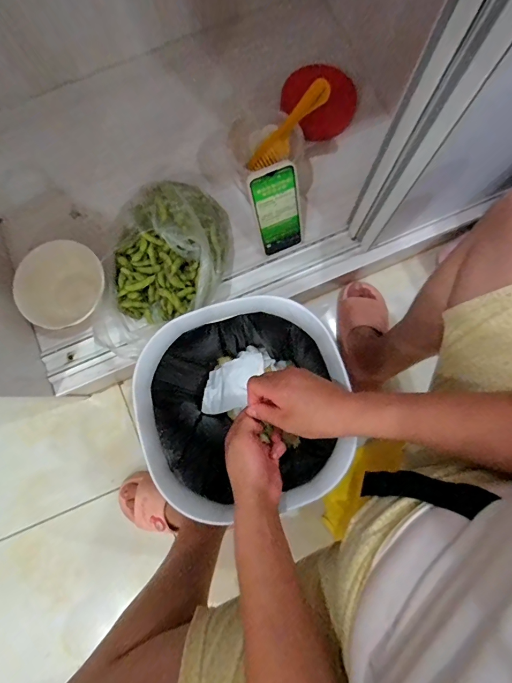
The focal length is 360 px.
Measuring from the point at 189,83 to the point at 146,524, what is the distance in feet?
2.80

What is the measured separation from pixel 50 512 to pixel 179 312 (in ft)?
1.68

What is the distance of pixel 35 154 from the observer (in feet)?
2.33

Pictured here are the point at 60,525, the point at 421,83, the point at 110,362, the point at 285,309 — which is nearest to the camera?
the point at 421,83

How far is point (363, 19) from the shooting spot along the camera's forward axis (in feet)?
2.19

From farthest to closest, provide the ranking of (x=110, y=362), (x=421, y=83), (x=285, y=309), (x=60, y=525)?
(x=60, y=525)
(x=110, y=362)
(x=285, y=309)
(x=421, y=83)

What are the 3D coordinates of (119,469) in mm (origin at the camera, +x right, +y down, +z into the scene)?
(-279, 263, 742)

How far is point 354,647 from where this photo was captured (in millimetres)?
321

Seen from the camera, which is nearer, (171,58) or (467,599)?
(467,599)

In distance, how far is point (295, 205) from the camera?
59.1 centimetres

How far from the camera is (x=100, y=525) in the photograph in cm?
73.4

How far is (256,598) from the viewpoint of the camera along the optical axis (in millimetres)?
335

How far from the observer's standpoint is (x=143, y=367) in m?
0.47

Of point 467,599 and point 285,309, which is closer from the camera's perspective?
point 467,599

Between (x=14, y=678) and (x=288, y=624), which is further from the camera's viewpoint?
(x=14, y=678)

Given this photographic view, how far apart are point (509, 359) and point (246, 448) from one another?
28.9 cm

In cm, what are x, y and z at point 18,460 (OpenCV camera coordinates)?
(-50.5, 25.3, 76.9)

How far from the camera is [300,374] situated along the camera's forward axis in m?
0.40

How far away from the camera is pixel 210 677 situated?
1.091ft

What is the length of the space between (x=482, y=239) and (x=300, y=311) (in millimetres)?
214

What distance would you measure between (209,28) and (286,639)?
0.98m

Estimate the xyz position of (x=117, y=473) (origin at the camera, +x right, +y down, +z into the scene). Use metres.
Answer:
(-0.283, 0.270, 0.741)

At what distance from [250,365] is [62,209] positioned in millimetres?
477
